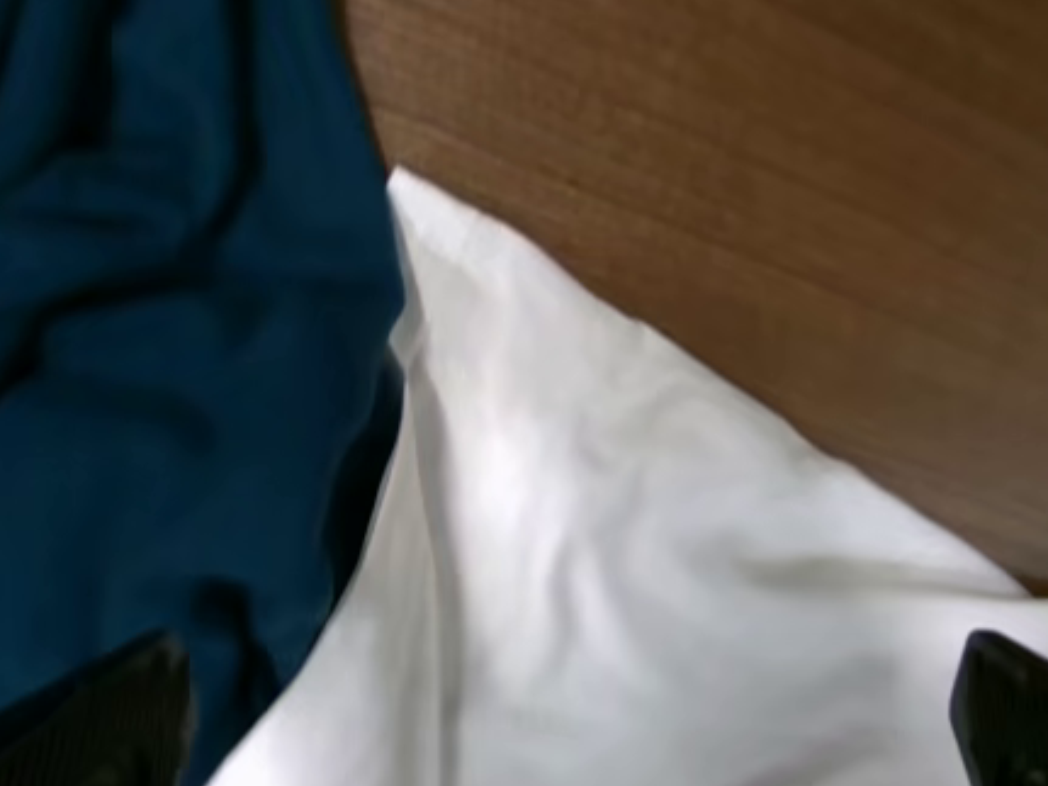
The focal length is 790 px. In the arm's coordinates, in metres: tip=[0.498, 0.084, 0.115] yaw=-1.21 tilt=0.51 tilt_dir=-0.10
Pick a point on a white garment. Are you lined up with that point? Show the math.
White garment: pixel (652, 624)
Going straight down, the gripper lands at: (466, 513)
Gap right in the picture ≈ 0.055 m
Gap up in the picture ≈ -0.035 m
Picture right, in the arm's axes = (cos(yaw), sin(yaw)) = (cos(-1.21), sin(-1.21)) = (0.353, -0.936)
Picture up, in the arm's axes = (-sin(yaw), cos(yaw)) = (0.936, 0.353)
Move = gap right · picture right + gap up · picture up = 0.055 · (0.353, -0.936) + (-0.035) · (0.936, 0.353) = (-0.013, -0.064) m
Goal = tip + move = (0.498, 0.084) + (-0.013, -0.064) = (0.485, 0.020) m
Length of the move = √((-0.013)² + (-0.064)²) = 0.065 m
Lined up (within 0.02 m)? 0.065 ≥ 0.02, so no
